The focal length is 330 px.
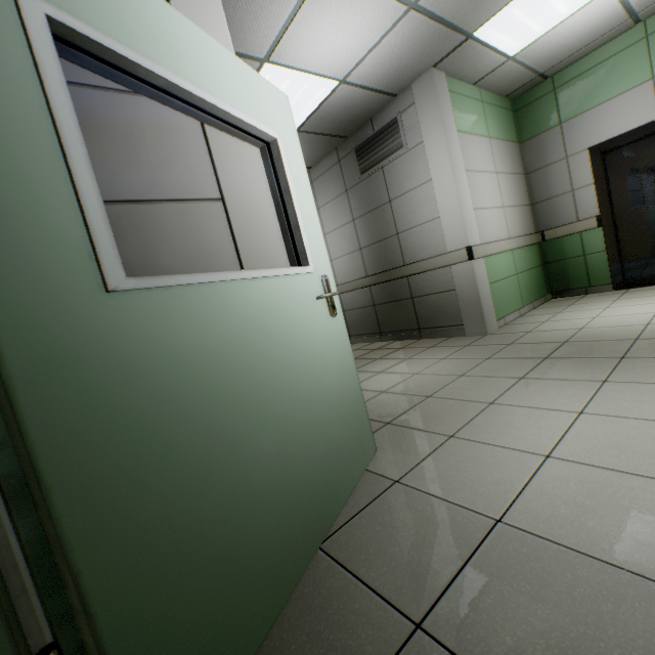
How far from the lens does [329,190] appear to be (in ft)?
18.8

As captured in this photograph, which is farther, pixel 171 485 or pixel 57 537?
pixel 171 485

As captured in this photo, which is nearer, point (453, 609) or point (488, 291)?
point (453, 609)

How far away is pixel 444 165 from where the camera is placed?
13.3ft

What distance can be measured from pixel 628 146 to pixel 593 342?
3.53m

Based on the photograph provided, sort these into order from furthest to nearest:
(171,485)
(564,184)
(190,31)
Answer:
1. (564,184)
2. (190,31)
3. (171,485)

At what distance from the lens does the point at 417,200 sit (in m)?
4.48

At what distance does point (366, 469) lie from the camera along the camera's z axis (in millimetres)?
1807

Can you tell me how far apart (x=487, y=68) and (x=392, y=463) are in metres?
5.01

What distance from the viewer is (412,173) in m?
4.43

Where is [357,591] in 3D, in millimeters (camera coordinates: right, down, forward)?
(100, 877, 1090)

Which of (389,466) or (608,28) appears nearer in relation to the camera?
(389,466)

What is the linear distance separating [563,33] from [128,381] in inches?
227

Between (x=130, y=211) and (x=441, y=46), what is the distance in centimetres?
391

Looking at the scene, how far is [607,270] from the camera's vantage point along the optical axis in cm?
491

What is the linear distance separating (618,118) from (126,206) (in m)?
6.11

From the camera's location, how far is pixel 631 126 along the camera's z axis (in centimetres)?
435

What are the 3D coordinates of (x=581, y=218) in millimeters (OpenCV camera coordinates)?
(3874, -1660, 4988)

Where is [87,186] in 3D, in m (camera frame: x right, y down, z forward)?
(-0.55, -0.32, 0.75)

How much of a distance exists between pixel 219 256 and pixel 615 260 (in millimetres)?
5720

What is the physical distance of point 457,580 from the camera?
104 centimetres

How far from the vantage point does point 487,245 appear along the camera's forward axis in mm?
4316

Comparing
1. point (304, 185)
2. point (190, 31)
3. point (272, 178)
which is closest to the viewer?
point (190, 31)
